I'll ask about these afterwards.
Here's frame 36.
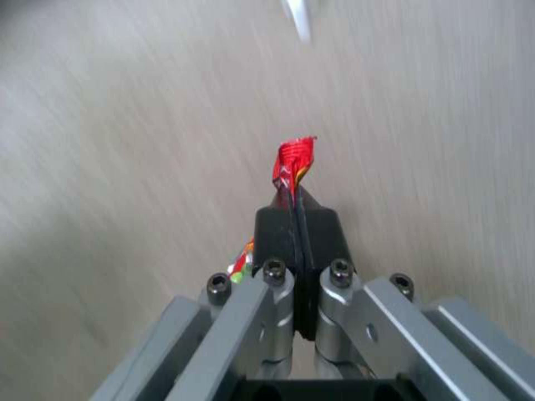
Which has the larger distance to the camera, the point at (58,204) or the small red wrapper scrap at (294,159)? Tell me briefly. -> Probably the point at (58,204).
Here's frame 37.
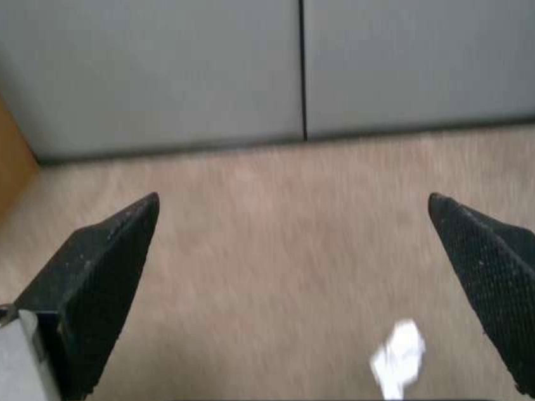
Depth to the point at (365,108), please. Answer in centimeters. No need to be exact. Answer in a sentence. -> Its depth is about 55 cm.
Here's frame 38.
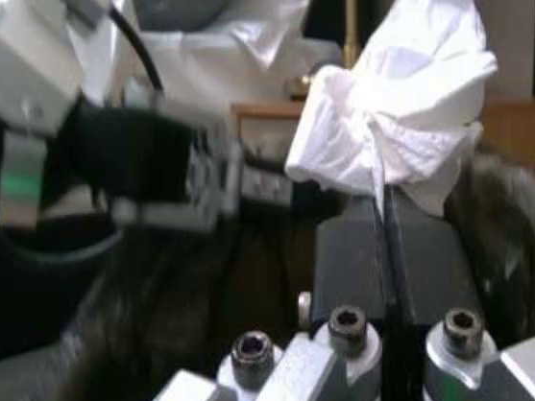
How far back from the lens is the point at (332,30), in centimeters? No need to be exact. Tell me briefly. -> 94 cm, roughly.
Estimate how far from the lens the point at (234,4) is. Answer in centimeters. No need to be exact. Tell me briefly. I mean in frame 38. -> Depth: 82 cm.
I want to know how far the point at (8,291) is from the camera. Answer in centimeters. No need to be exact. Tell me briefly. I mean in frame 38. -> Approximately 67 cm.
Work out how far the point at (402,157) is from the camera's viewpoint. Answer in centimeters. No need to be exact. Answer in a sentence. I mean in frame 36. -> I'd say 21 cm.
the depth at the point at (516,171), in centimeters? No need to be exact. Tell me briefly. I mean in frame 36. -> About 19 cm.
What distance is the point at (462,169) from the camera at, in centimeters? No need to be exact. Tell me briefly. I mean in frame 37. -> 47 cm or so.
